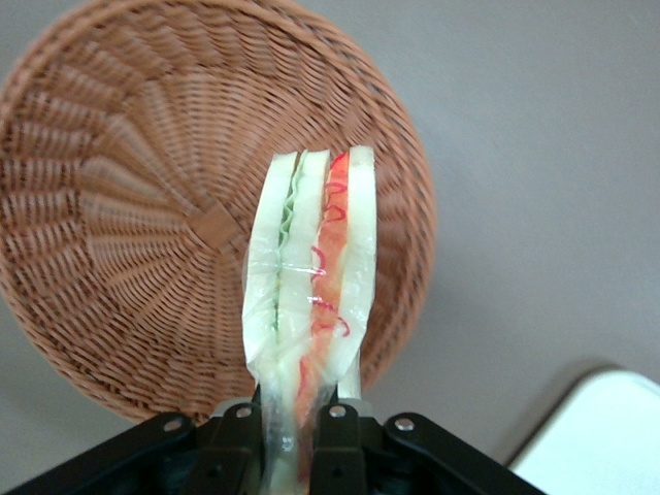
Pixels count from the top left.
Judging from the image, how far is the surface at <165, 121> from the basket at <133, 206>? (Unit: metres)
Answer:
0.067 metres
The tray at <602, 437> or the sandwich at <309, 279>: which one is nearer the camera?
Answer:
the sandwich
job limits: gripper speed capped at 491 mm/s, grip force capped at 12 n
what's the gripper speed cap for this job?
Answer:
the gripper speed is capped at 491 mm/s.
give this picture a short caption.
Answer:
gripper holding a wrapped sandwich over a wicker basket
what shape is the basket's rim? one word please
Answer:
round
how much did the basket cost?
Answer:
can't tell from the photo
